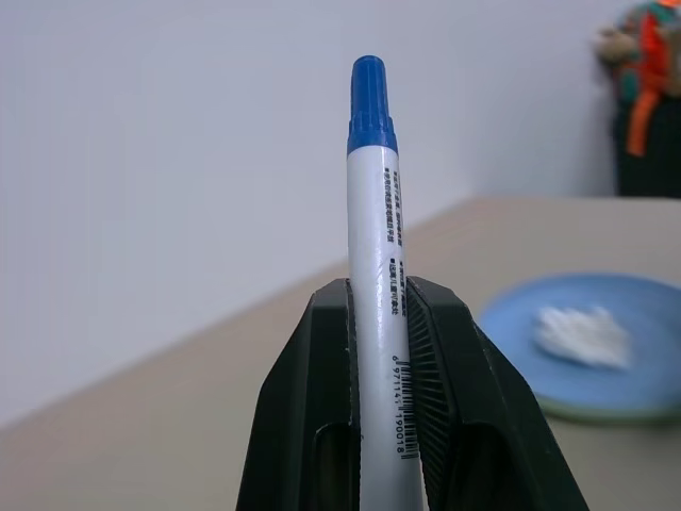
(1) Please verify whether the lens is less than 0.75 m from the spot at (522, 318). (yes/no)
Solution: Yes.
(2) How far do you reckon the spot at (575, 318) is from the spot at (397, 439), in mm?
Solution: 350 mm.
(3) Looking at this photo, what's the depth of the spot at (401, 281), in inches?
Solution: 3.7 in.
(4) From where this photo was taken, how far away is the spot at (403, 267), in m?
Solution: 0.096 m.
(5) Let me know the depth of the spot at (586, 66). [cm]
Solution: 97.6 cm.
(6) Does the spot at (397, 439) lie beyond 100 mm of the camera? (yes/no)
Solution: No.
